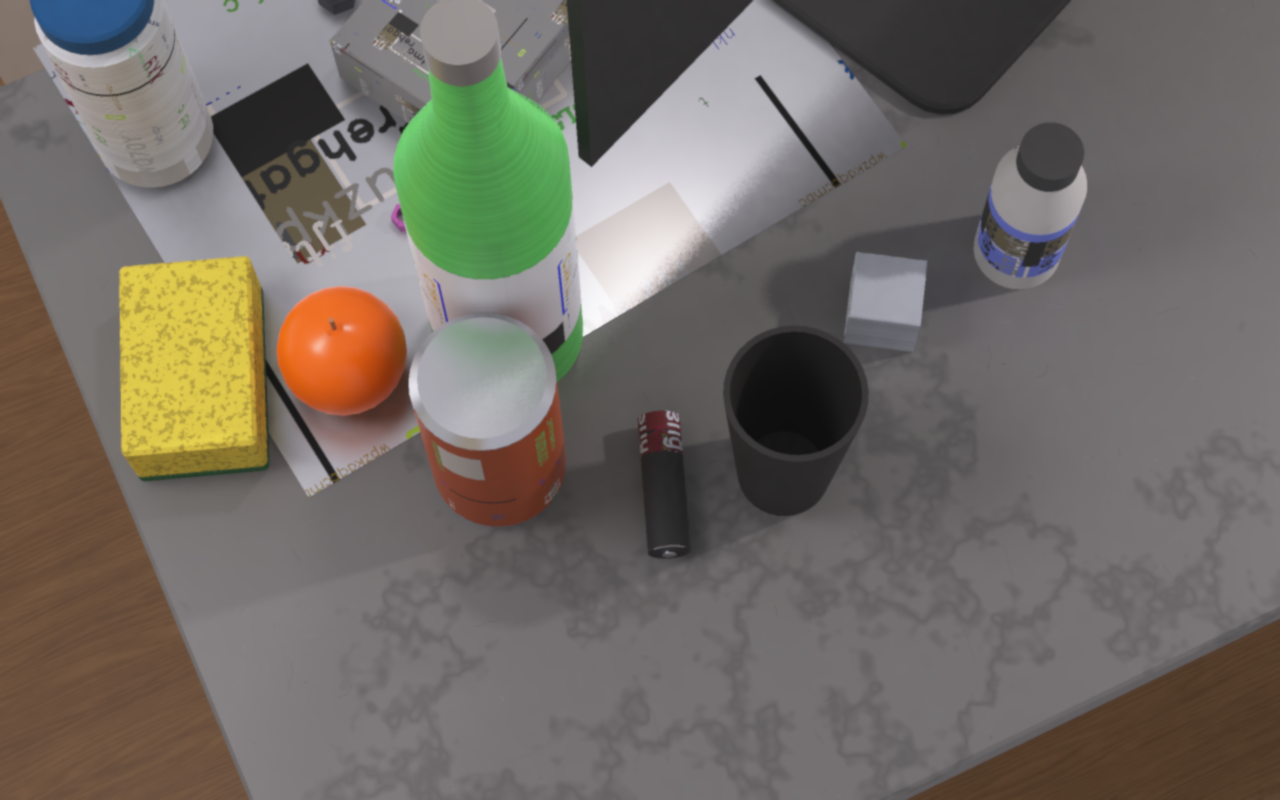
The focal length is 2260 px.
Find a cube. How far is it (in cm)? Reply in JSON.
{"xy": [885, 301], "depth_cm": 111.3}
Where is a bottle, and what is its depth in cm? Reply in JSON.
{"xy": [1032, 207], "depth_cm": 107.5}
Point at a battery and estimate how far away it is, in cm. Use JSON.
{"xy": [664, 485], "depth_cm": 109.6}
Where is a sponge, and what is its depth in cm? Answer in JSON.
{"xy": [193, 369], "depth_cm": 109.7}
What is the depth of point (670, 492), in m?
1.09
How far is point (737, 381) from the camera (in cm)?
103.6
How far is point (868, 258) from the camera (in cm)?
112.2
